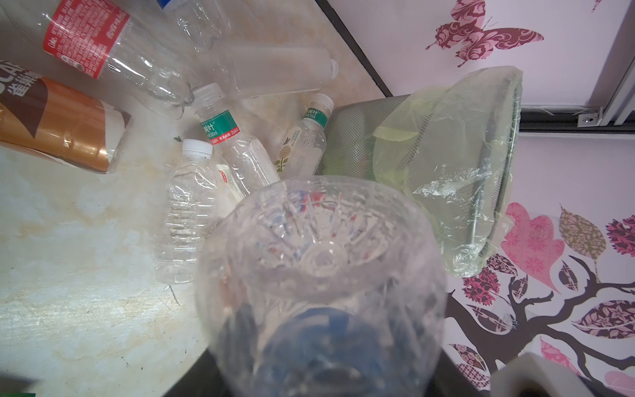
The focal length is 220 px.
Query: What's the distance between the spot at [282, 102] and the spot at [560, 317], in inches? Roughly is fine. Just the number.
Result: 27
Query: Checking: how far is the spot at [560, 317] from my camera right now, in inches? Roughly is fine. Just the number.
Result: 18
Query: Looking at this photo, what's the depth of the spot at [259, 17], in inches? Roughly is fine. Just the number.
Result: 13
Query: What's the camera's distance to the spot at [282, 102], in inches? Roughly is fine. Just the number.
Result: 15
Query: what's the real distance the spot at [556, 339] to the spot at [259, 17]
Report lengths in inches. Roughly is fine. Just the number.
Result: 31
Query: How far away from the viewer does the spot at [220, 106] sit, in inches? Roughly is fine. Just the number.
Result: 10
